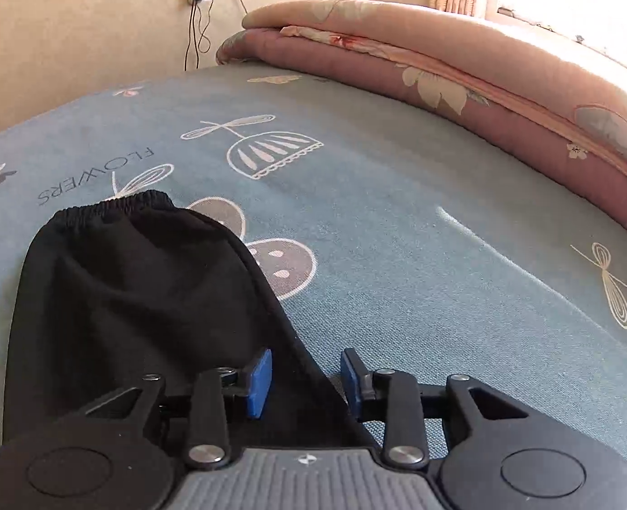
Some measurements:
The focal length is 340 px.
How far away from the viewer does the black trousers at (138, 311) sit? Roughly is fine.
I'd say 0.14 m.
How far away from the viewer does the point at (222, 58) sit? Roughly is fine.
I'd say 0.86 m.
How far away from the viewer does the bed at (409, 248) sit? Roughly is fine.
I'd say 0.23 m.
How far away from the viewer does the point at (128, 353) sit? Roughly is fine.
I'd say 0.13 m.
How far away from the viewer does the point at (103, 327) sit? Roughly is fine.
I'd say 0.14 m.
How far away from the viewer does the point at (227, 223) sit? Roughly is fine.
I'd say 0.24 m.
